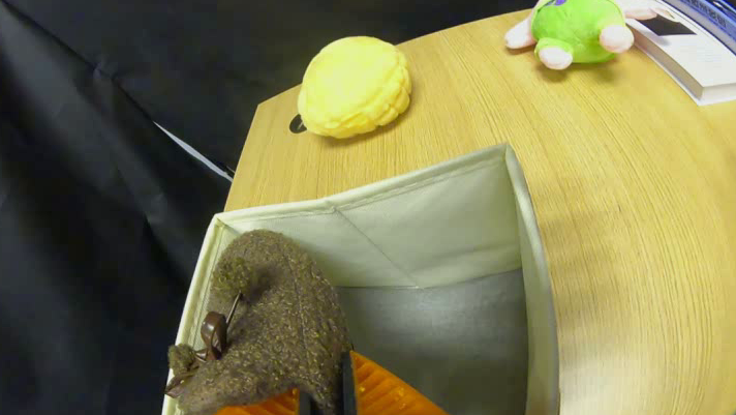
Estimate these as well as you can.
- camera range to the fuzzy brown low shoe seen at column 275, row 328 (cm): 12
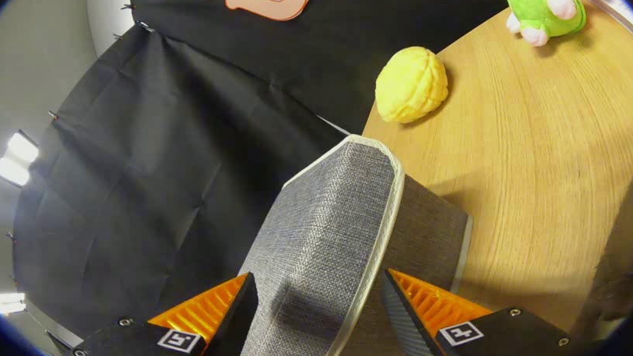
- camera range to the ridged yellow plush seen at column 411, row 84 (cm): 39
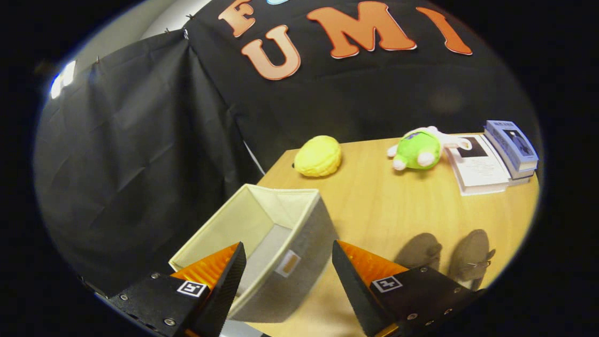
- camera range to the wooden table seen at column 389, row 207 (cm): 36
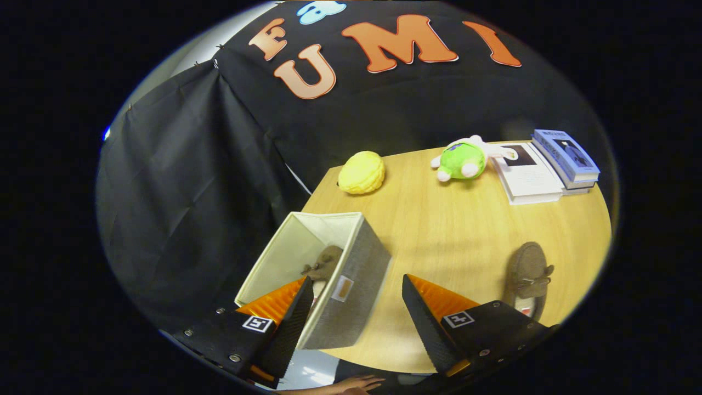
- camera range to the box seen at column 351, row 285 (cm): 24
